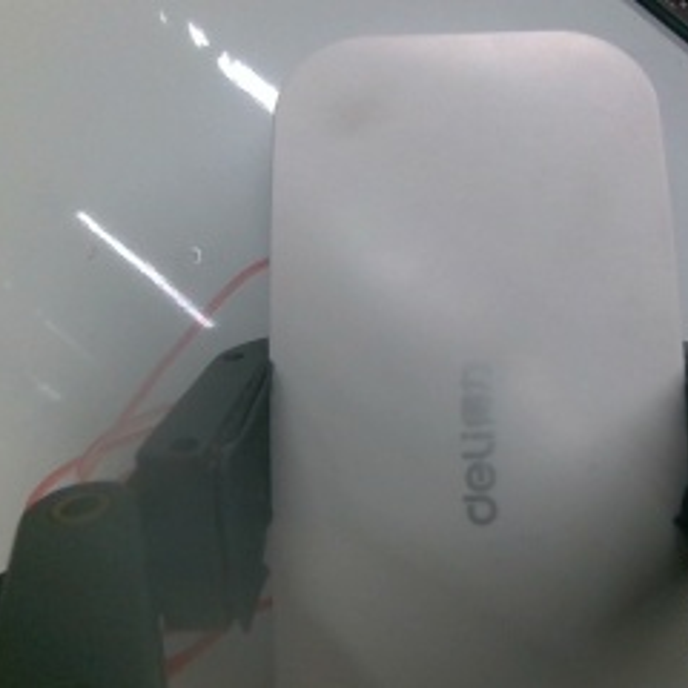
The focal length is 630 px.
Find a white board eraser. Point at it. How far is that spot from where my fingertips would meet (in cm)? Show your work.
Where the fingertips would meet: pixel (463, 379), depth: about 11.2 cm
White board eraser: pixel (480, 554), depth: about 8.5 cm
Forward = object depth - fingertip depth = 8.5 - 11.2 = -2.7 cm
Right of the fingertips: about 0.0 cm
Down from the fingertips: about 2.2 cm
Distance = sqrt(forward^2 + right^2 + down^2) = sqrt((-2.7)^2 + 0.0^2 + 2.2^2) = 3.5 cm
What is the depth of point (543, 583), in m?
0.09
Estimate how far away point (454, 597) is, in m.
0.09
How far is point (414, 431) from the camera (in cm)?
8.7
